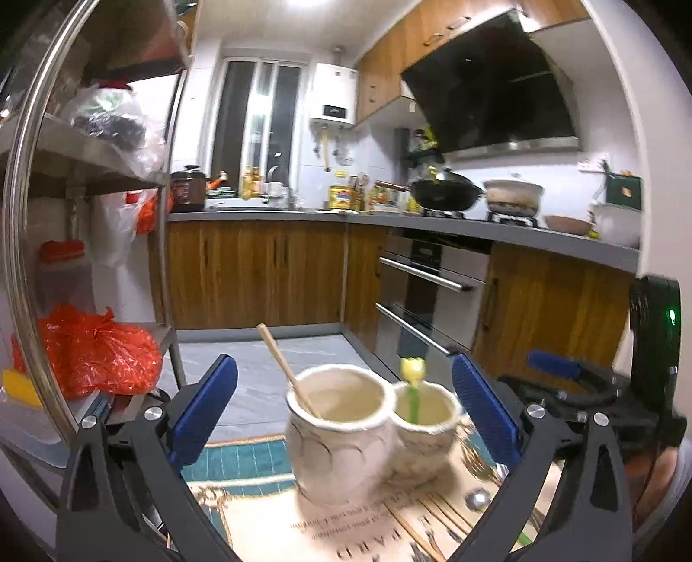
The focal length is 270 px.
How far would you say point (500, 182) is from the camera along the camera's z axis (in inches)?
29.98

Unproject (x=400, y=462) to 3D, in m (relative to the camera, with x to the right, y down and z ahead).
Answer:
(0.052, 0.160, 0.196)

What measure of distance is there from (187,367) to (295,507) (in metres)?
1.31

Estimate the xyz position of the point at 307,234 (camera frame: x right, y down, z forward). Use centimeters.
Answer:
(-20.4, -28.8, 153.3)

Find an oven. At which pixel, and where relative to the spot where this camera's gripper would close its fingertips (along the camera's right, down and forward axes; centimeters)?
(424, 294), offset (29.4, 0.2, 79.7)

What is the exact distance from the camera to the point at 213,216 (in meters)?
1.31

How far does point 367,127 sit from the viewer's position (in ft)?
5.97

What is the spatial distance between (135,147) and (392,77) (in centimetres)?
159.6

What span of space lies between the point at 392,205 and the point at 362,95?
92.0 cm

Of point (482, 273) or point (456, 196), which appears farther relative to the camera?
point (456, 196)

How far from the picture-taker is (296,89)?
1855 mm

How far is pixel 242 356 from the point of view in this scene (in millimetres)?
1390

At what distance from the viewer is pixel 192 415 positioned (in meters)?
0.07

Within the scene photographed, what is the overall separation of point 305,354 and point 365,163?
1.44 metres

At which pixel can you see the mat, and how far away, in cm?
(242, 458), 23.7 cm

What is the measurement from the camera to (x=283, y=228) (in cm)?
147.8

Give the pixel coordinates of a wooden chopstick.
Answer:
(283, 367)

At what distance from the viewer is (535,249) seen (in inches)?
19.65

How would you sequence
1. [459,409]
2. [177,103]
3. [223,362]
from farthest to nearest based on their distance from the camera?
[177,103], [459,409], [223,362]

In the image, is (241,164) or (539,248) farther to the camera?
(241,164)
